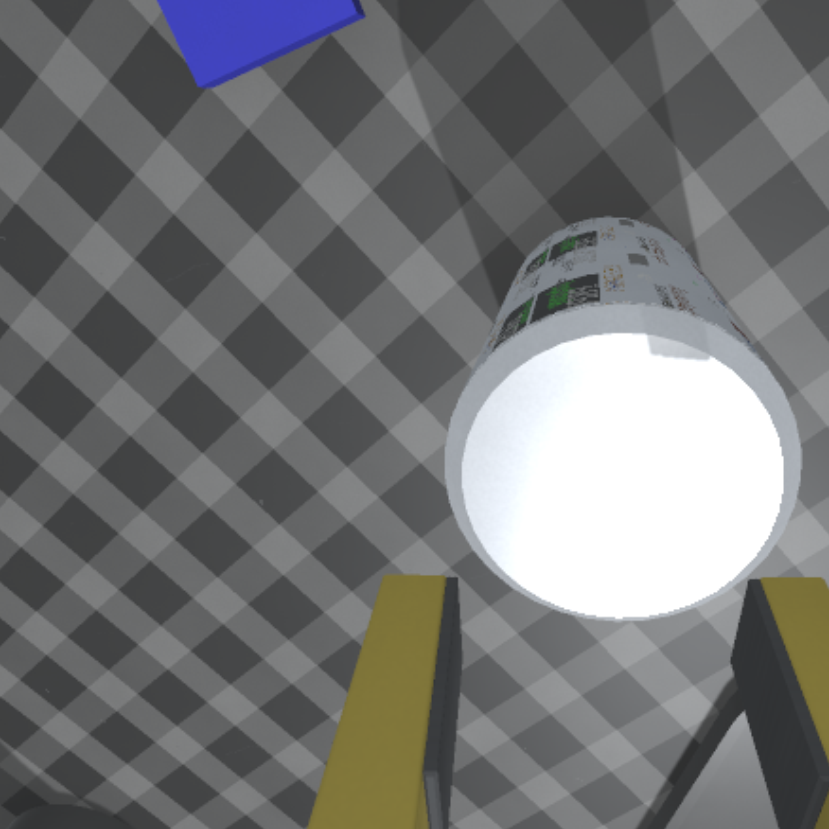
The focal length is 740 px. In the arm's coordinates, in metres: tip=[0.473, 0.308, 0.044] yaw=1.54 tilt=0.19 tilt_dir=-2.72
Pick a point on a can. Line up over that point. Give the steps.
Can: at (619, 432)
Spot straight below the gripper: (596, 473)
Error right in the image ≈ 0.004 m
Error up in the image ≈ 0.008 m
Image right, in the arm's axes = (cos(yaw), sin(yaw)) = (cos(1.54), sin(1.54)) = (0.031, 1.000)
Image up, in the arm's axes = (-sin(yaw), cos(yaw)) = (-1.000, 0.031)
Move = error right × image right + error up × image up = 0.004 × (0.031, 1.000) + 0.008 × (-1.000, 0.031) = (-0.008, 0.004) m
Target = tip + move = (0.473, 0.308) + (-0.008, 0.004) = (0.465, 0.312) m
Length of the move = √((-0.008)² + 0.004²) = 0.009 m
Lined up to begin with (within 0.02 m)? 0.009 < 0.02, so yes
